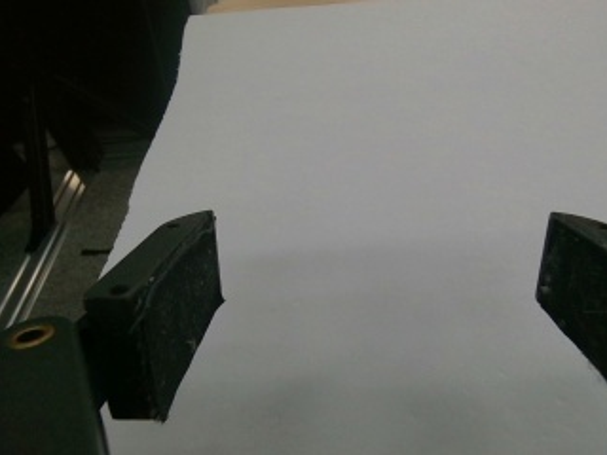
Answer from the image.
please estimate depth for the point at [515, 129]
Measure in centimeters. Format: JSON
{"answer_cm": 21.3}

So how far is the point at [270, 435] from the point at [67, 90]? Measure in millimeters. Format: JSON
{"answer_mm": 1159}

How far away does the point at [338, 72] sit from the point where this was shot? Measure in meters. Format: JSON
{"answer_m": 0.274}

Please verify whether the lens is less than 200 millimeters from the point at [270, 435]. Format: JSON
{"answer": true}

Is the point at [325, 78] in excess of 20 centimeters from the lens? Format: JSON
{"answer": true}

